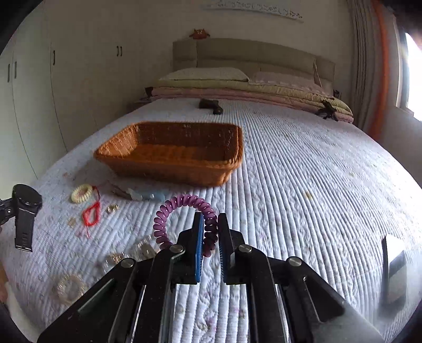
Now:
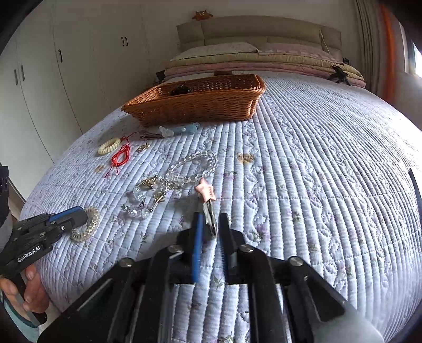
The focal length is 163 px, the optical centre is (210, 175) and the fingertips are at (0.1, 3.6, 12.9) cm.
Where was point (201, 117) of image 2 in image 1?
[172, 179]
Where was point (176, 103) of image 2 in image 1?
[146, 166]
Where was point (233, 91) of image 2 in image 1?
[206, 164]
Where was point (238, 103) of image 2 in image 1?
[210, 174]
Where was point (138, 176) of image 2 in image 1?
[106, 246]
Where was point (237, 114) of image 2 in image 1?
[209, 182]
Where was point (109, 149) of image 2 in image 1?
[81, 199]
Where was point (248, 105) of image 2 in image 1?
[220, 176]
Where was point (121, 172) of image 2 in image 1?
[92, 236]
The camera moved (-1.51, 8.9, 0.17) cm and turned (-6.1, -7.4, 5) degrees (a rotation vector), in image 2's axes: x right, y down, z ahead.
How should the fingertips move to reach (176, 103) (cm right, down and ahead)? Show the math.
In image 1: (146, 166)
Lens distortion: too large to triangulate
Depth by eye ≈ 25.6 cm
Right of the camera ≈ -5.9 cm
Down from the camera ≈ -12.4 cm
Offset = (right, down, depth) − fingertips = (-5.9, -12.4, 25.6) − (0.1, 3.6, 12.9) = (-6.0, -16.0, 12.7) cm
Between the fingers? no
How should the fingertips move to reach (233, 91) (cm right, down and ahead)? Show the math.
In image 1: (206, 164)
Lens distortion: too large to triangulate
Depth by eye ≈ 22.0 cm
Right of the camera ≈ 3.5 cm
Down from the camera ≈ -12.6 cm
Offset = (right, down, depth) − fingertips = (3.5, -12.6, 22.0) − (0.1, 3.6, 12.9) = (3.4, -16.2, 9.1) cm
Between the fingers? no
